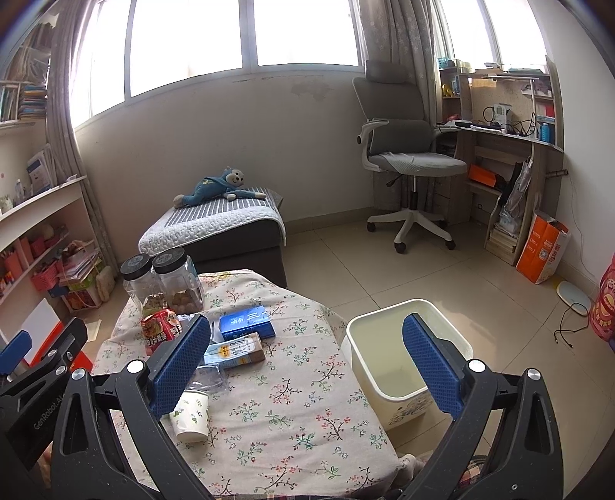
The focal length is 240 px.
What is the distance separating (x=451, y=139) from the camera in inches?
49.29

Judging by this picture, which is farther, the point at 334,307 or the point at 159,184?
the point at 159,184

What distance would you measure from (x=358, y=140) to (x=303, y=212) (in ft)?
1.891

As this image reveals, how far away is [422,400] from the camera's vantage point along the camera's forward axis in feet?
1.172

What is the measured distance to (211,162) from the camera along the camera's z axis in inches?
48.14

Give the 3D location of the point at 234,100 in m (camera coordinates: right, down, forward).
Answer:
(-0.415, -0.853, 1.102)

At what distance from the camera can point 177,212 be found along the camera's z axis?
3.113ft

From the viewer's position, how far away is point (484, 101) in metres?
1.077

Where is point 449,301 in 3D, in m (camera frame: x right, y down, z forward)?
(0.580, 0.207, 0.836)

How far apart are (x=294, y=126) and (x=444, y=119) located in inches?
46.26

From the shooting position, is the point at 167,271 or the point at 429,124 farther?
the point at 429,124

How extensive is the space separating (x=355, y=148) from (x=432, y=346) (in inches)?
60.72

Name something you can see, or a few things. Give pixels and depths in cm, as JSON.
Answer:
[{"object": "cup", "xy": [190, 417], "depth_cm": 25.6}, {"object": "office chair", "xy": [411, 165], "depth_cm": 94.9}, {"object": "cream bin", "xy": [388, 346], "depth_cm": 54.5}, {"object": "table", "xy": [300, 404], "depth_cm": 32.8}]

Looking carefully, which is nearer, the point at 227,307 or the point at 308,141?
the point at 227,307

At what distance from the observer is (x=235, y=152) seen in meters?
1.241

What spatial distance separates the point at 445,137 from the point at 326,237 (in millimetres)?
1087

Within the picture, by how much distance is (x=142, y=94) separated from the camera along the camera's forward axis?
89.2 cm

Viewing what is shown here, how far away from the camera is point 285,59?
3.555 feet
